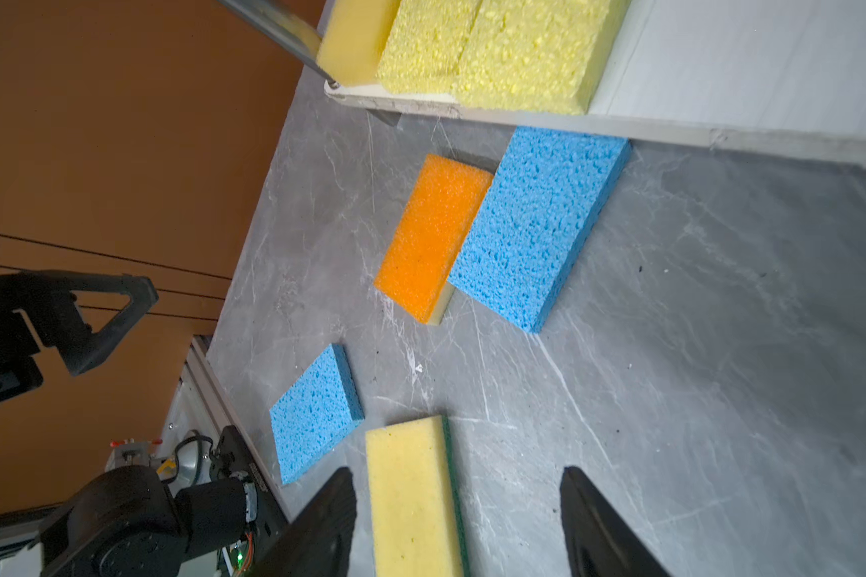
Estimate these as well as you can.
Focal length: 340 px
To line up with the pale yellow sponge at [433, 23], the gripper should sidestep left.
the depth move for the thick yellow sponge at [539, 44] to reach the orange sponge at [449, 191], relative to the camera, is farther
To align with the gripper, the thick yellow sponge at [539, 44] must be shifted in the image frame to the left.
